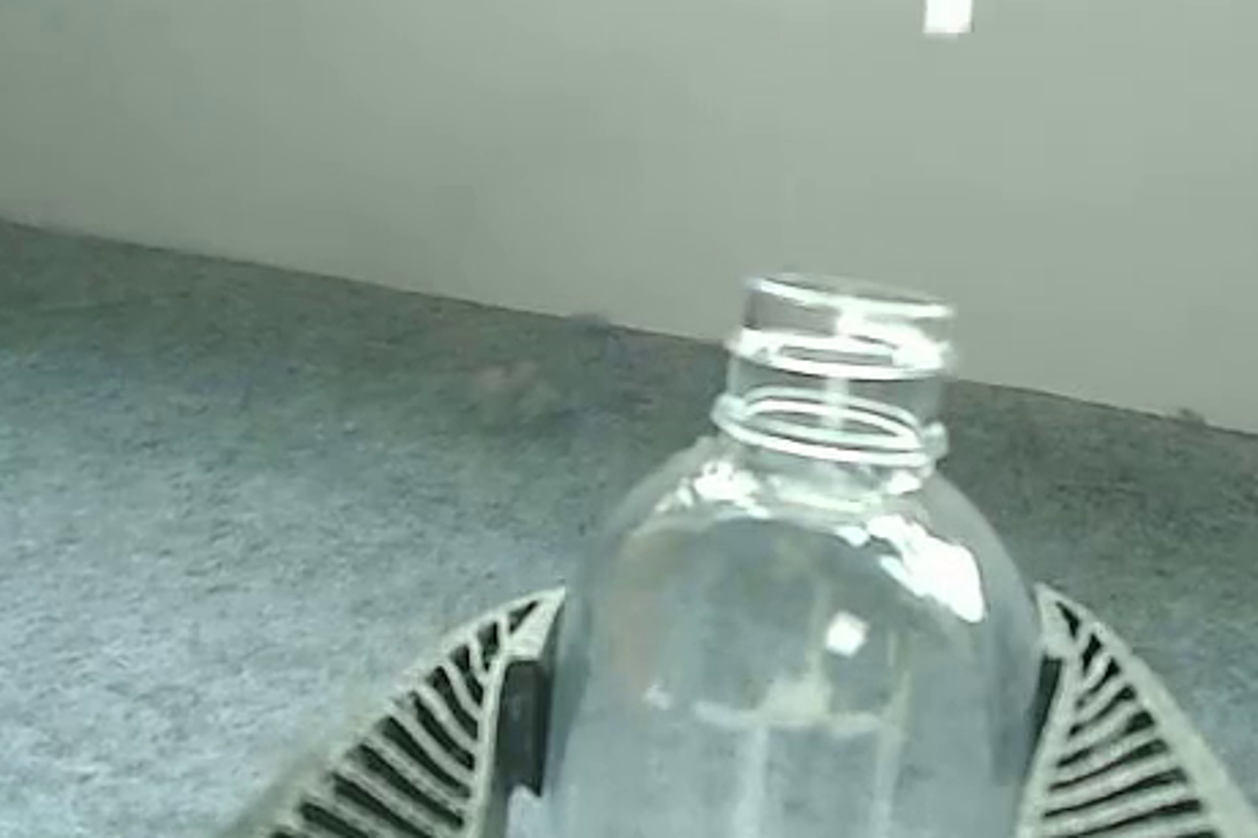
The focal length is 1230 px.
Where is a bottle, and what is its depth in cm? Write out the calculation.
Pixel: (795, 681)
Edges: (555, 646), (1036, 692)
Size in the image = √((1036 − 555)² + (692 − 646)²) = 483 px
True size ≈ 4.7 cm
Depth = focal length × true size ÷ size in the image = 1230 × 4.7 ÷ 483 = 12.0 cm
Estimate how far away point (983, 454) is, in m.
0.441
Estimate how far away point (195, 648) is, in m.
0.343
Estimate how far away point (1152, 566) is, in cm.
38.0
